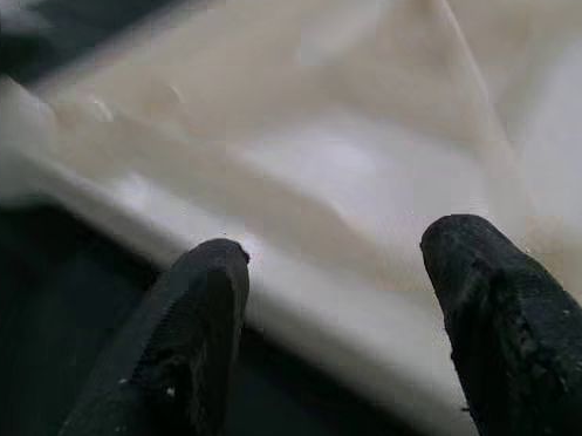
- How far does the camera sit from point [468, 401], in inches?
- Maybe 3.2in.
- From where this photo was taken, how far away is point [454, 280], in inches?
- Looks like 3.3in.
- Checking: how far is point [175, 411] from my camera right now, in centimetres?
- The depth is 6.3cm.
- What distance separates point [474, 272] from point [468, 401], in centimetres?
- My estimate is 2.2cm.
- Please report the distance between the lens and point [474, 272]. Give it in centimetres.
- Its depth is about 7.7cm.
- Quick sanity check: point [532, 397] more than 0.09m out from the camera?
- No
